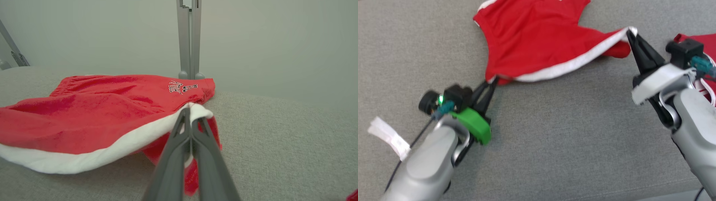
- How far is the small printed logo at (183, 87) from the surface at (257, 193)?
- 19.2 cm
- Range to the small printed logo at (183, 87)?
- 30.0 cm
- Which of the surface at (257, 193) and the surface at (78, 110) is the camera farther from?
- the surface at (78, 110)
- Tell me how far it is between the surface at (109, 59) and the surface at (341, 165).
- 81.6 cm
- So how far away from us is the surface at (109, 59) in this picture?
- 75.8 cm
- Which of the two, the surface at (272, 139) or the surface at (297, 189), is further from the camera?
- the surface at (272, 139)
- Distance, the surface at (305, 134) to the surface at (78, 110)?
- 33.8 cm
